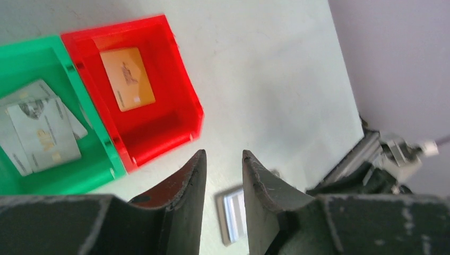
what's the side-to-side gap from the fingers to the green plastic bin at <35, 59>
Left: 8.2 inches
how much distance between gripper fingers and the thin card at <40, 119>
About 10.6 inches
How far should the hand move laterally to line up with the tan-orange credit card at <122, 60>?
Left: 5.8 inches
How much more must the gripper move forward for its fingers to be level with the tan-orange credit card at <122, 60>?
About 8.0 inches
